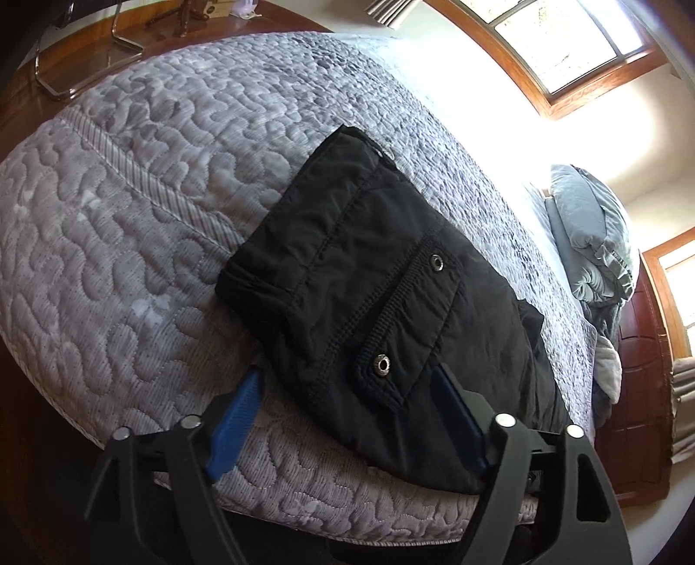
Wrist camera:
the grey quilted bed @ [152, 195] distance to camera: 13 centimetres
closest to lens, the spot at [573, 300] or the black pants @ [369, 261]: the black pants @ [369, 261]
farther from viewpoint the spot at [529, 194] vs the spot at [303, 476]: the spot at [529, 194]
